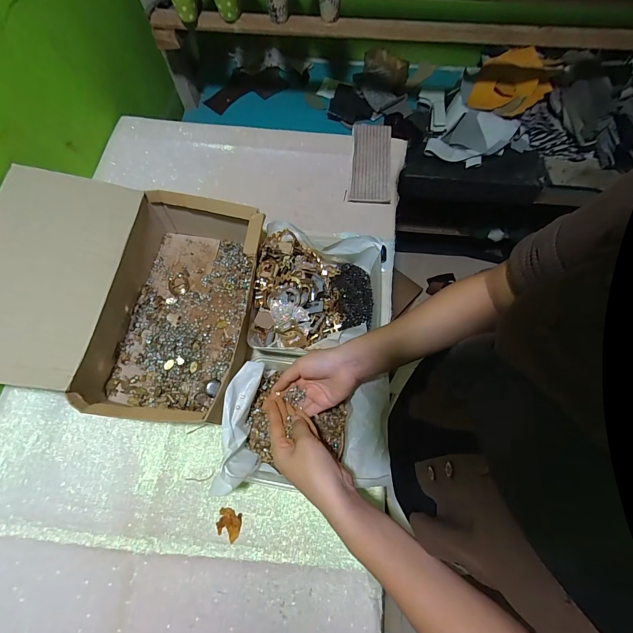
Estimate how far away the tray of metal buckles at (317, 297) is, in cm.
54.1
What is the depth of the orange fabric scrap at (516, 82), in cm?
80.6
